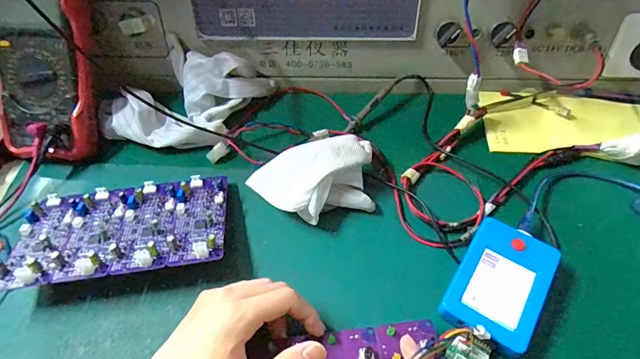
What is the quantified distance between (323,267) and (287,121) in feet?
0.648

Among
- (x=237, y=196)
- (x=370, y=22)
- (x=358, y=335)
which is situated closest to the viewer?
(x=358, y=335)

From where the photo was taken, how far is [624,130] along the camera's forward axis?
464 mm

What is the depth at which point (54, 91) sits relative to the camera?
43.1 cm

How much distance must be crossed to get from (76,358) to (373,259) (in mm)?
267

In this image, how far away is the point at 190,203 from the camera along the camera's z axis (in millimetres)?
392

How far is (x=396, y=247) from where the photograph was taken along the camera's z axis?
0.385 m

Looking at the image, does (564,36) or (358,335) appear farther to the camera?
(564,36)

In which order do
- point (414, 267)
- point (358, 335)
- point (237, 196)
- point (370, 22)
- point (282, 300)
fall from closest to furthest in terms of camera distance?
point (282, 300)
point (358, 335)
point (414, 267)
point (237, 196)
point (370, 22)

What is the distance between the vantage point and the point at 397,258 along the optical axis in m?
0.379

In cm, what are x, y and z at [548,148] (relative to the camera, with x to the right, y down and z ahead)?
(25.3, -3.5, 44.5)

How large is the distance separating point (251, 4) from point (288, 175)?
0.215 metres

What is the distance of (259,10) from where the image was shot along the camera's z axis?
0.463 meters

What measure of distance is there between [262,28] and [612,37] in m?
0.407

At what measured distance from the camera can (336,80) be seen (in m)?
0.510

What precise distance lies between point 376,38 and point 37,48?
37.2 cm

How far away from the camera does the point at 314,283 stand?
37.0cm

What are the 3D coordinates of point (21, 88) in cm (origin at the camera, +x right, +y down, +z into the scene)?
(-32.2, -9.8, 43.3)

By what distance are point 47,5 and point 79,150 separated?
0.150 meters

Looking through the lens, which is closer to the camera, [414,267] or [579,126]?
[414,267]

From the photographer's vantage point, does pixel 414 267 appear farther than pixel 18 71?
No

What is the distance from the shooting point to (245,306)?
0.276 metres

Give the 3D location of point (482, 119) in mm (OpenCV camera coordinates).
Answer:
(196, -72, 483)
